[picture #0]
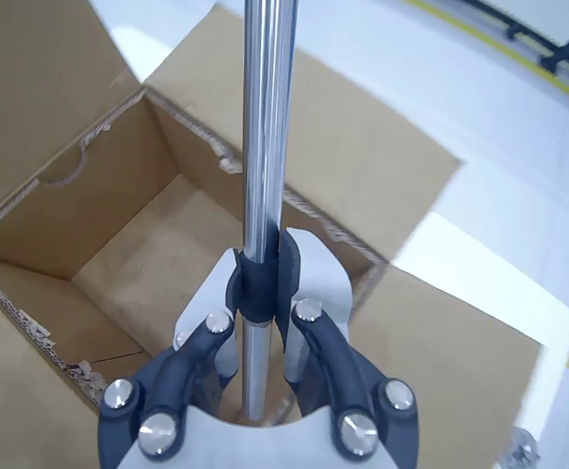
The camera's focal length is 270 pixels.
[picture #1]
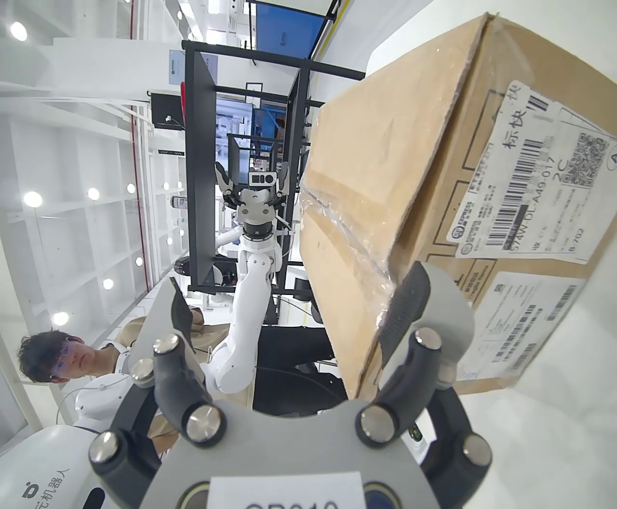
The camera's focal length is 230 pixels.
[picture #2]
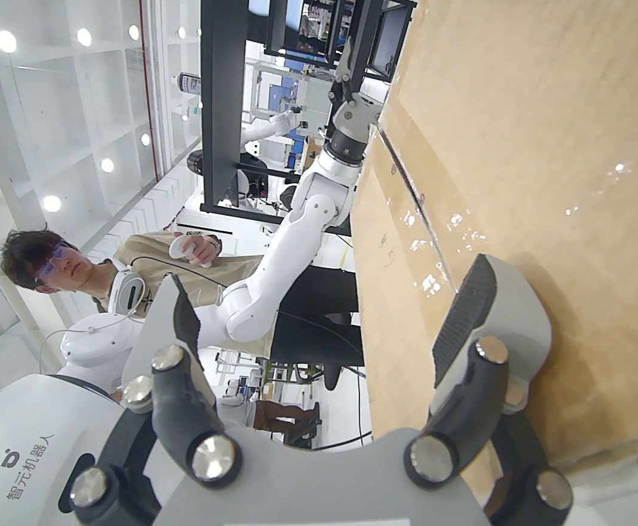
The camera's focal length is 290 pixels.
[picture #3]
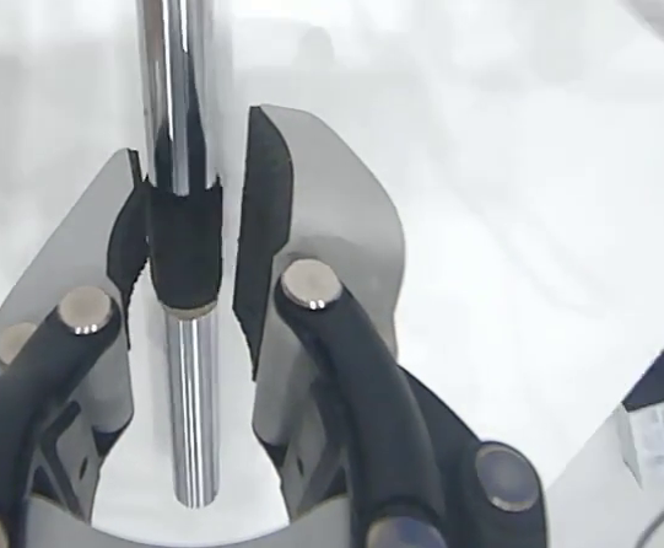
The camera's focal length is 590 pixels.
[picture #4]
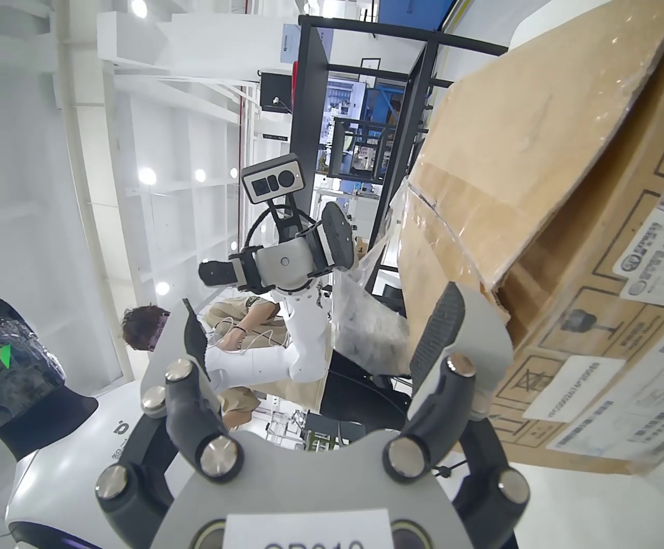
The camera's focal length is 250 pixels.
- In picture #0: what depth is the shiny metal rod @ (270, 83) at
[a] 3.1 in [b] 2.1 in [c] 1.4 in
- [a] 3.1 in
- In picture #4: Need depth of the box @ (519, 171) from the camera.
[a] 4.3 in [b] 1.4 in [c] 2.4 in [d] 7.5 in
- [a] 4.3 in
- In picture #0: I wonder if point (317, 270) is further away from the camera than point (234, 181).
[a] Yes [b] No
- [b] No
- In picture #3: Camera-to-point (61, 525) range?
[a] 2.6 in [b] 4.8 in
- [a] 2.6 in
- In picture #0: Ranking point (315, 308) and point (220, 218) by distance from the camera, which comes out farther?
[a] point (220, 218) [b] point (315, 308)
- [a] point (220, 218)
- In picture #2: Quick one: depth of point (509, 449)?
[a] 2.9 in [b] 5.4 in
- [a] 2.9 in
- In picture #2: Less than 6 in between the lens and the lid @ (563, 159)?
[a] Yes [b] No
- [a] Yes
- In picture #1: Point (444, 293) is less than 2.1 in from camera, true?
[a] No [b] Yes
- [a] No
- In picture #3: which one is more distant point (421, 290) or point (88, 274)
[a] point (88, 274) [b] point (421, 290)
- [b] point (421, 290)
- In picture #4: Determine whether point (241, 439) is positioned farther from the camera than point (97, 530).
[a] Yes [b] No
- [b] No
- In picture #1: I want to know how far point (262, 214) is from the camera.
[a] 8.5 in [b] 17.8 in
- [b] 17.8 in
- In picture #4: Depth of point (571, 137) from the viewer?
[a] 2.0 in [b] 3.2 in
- [b] 3.2 in
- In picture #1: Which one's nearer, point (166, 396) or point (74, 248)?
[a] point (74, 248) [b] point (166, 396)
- [b] point (166, 396)
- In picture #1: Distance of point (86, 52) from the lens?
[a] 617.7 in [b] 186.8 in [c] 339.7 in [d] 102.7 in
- [d] 102.7 in
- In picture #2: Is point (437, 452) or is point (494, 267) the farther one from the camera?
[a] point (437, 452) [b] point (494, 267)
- [b] point (494, 267)
